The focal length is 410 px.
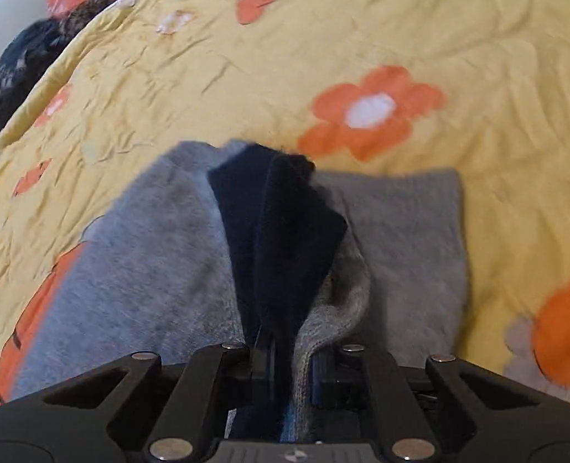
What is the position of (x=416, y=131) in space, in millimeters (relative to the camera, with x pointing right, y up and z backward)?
(80, 61, -237)

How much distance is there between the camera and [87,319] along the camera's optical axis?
18.8 centimetres

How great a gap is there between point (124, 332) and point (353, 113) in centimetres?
20.1

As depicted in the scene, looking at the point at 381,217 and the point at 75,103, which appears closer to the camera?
the point at 381,217

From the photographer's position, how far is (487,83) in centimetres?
23.5

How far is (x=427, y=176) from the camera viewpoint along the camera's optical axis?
20.6cm

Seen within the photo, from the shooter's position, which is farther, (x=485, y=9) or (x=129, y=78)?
(x=129, y=78)

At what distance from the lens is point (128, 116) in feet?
1.401

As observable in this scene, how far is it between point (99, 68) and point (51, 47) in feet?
1.122

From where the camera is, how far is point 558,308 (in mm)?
143

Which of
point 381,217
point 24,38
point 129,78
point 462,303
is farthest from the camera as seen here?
point 24,38

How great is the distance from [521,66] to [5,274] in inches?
19.62

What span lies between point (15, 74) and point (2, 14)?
4.318 ft

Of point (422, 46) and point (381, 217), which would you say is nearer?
point (381, 217)

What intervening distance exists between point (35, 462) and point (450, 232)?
0.180 m

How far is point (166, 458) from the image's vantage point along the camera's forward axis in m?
0.054

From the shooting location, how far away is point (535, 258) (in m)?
0.160

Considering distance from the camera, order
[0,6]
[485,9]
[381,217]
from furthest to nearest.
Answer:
[0,6], [485,9], [381,217]

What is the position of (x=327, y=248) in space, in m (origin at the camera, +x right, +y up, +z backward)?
(0.015, -0.006, -0.144)

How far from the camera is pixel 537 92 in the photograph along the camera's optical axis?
0.694ft

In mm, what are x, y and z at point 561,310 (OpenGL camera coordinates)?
(116, -33, -142)

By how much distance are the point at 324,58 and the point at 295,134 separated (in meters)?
0.094

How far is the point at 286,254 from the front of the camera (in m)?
0.142
